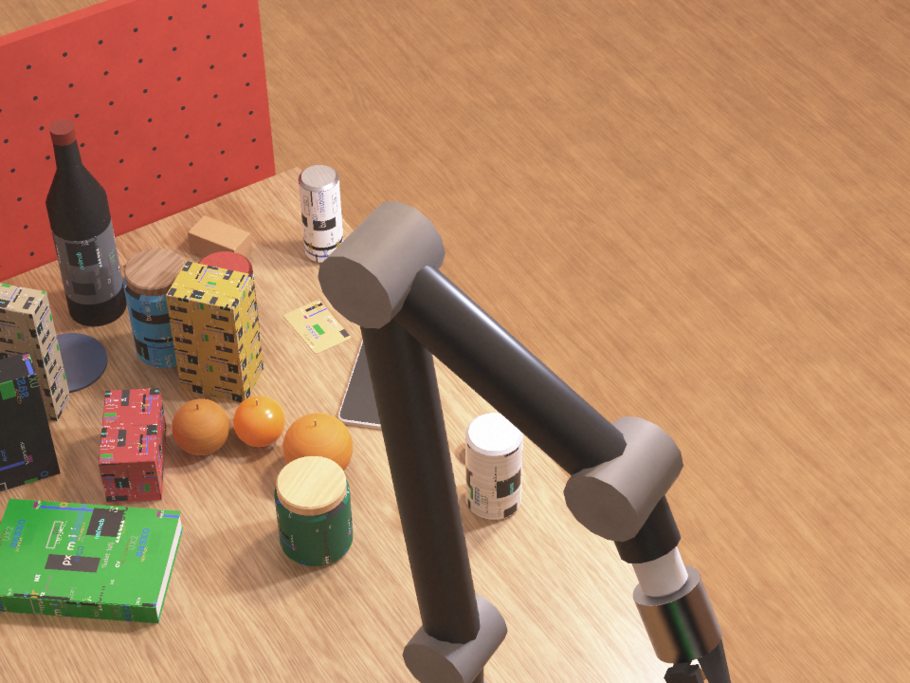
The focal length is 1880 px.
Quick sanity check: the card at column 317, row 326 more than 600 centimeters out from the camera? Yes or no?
No.
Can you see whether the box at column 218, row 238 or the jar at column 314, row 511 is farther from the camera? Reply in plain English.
It's the box.
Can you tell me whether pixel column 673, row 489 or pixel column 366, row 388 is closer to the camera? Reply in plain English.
Pixel column 366, row 388 is the nearer one.
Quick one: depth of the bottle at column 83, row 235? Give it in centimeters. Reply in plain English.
It's about 235 centimeters away.
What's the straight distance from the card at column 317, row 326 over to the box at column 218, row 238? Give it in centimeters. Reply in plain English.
roughly 20 centimeters
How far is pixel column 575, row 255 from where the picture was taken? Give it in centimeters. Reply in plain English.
390 centimeters, roughly.
